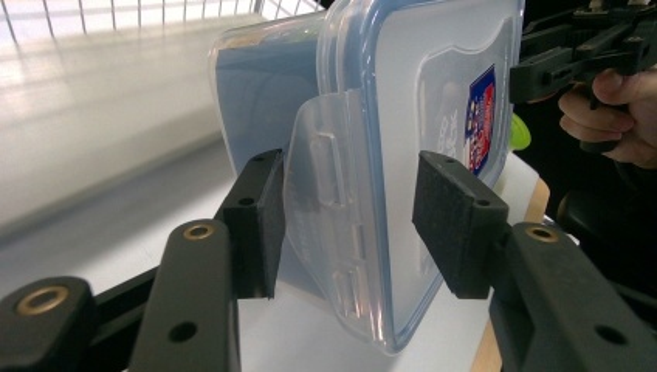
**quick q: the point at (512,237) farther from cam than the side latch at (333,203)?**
no

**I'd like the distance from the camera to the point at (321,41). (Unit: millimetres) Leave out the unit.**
102

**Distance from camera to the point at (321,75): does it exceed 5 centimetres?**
yes

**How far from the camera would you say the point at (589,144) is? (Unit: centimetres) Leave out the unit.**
26.6

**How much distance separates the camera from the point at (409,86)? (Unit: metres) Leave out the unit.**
0.138

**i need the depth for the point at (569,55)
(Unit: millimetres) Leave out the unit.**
200

